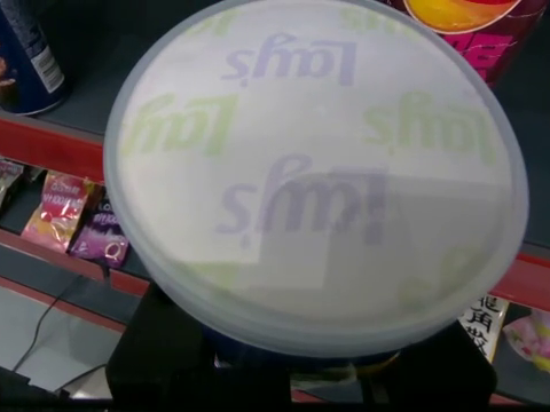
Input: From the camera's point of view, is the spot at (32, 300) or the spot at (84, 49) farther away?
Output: spot at (32, 300)
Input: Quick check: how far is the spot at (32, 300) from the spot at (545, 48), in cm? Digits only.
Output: 136.8
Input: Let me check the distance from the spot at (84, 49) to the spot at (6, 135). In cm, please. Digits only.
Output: 12.1
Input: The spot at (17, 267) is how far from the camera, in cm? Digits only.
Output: 111.2
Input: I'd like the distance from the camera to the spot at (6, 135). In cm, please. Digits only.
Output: 33.2
